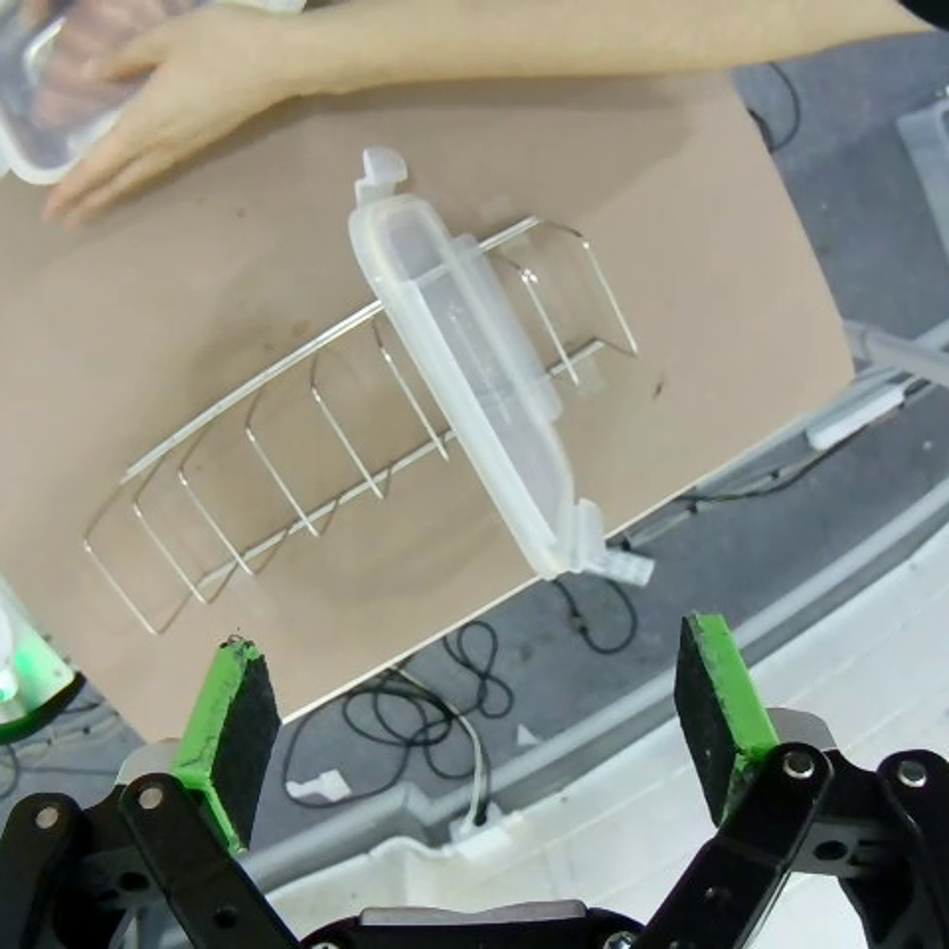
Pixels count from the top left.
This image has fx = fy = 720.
- Does the rack at 307,518 measure less than 7 cm from side to side? (yes/no)
- no
- Determine the distance from the rack at 307,518 to the container at 30,117. Answer in a sentence.
- Measured in 3D, the distance from the rack at 307,518 to the container at 30,117 is 33.3 cm.
